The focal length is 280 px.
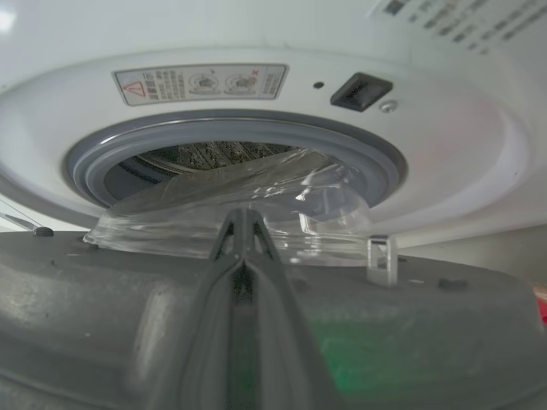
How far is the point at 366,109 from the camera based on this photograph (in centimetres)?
17.0

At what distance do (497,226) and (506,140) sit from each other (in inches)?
11.72

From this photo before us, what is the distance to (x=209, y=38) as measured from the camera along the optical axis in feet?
0.313

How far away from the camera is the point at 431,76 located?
12.9cm

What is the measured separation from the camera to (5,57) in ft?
0.303

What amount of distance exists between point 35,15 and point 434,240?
573 millimetres

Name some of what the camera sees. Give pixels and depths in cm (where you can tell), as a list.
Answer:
- grey seal (231, 127): 17.8 cm
- glass bowl (231, 199)

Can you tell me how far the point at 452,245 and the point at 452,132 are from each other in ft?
1.482

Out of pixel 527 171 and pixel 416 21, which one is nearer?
pixel 416 21

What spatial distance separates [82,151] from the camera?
19.2 cm

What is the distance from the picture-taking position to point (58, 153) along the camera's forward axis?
0.624ft

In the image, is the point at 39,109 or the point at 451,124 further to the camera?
the point at 451,124

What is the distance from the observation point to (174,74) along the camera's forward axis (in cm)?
13.0

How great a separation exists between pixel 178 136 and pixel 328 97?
0.097 m

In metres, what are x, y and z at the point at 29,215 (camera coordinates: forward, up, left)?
(0.315, -0.013, 0.308)

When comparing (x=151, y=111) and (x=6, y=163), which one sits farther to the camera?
(x=6, y=163)

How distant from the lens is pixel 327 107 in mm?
168

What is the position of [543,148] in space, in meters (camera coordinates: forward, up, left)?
(0.193, 0.036, -0.171)
